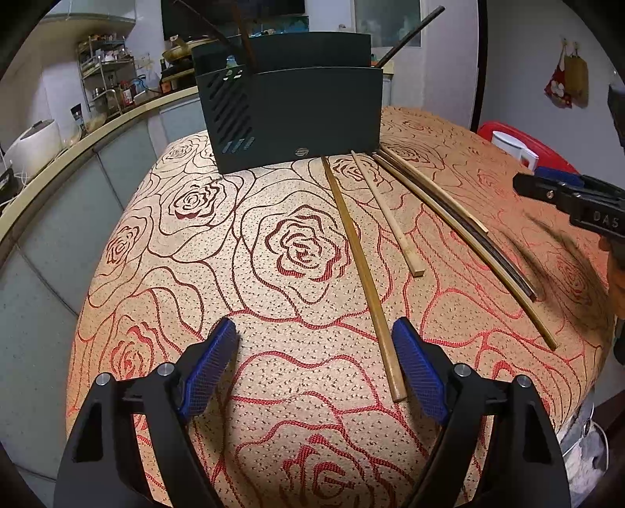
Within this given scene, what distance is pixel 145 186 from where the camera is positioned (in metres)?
0.28

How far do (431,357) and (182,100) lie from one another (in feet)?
3.94

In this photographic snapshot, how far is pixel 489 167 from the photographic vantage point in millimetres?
270

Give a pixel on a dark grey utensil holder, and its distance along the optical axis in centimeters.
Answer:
[296, 117], 23.5 centimeters

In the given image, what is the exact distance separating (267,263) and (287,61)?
243mm

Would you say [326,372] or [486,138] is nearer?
[326,372]

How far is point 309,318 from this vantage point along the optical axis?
130 millimetres

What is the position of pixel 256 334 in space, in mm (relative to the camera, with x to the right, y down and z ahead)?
(-30, 41, 125)

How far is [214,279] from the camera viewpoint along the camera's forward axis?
153 mm

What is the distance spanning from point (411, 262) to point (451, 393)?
98 millimetres

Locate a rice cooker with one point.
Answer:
(35, 141)

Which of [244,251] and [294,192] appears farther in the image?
[294,192]

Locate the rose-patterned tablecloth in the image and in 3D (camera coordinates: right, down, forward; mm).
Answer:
(234, 273), at (-52, 10, 156)

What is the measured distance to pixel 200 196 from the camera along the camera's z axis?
234 mm

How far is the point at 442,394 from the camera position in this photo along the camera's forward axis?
0.199 feet

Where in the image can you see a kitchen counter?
[92,140]

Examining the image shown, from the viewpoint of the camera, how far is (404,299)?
0.441 feet

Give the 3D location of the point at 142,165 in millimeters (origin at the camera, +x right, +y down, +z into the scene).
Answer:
(-730, -403, 793)

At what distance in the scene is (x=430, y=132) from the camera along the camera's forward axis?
0.36 meters

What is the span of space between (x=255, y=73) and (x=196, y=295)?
221mm

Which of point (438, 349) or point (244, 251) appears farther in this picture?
point (244, 251)
